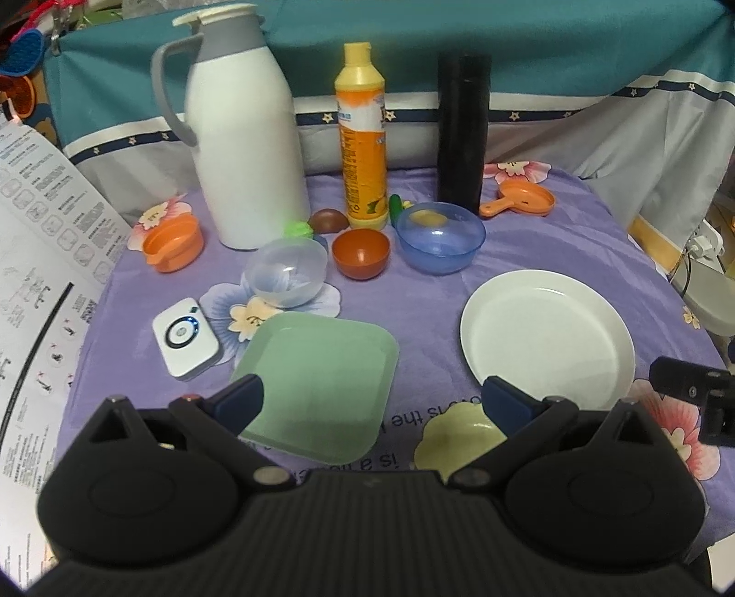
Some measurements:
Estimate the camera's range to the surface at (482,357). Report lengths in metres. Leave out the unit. 0.301
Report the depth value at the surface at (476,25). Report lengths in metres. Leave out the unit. 0.308
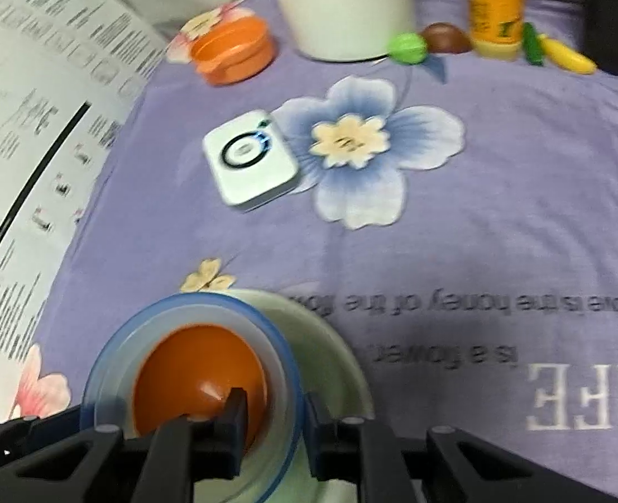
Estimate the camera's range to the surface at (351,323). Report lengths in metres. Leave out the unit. 0.243
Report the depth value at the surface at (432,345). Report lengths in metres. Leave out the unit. 0.225
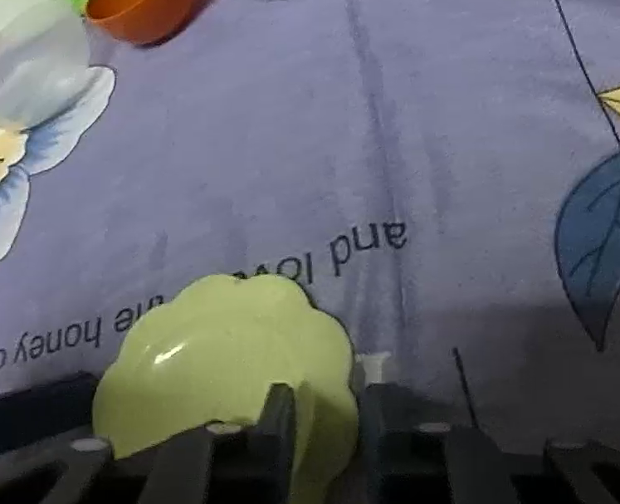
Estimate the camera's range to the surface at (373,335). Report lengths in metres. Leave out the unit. 0.178
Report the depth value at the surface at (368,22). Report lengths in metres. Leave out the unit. 0.254
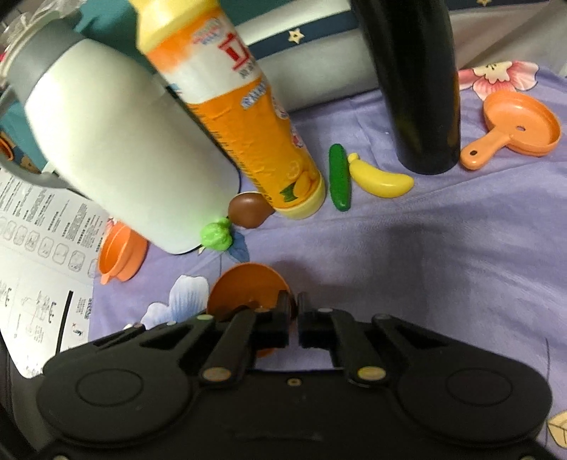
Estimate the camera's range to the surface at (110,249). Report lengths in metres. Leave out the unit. 0.345
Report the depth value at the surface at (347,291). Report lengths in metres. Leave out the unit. 0.192
